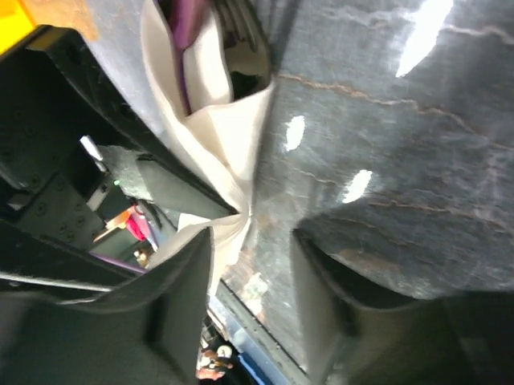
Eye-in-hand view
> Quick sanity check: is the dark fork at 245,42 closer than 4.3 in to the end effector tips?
Yes
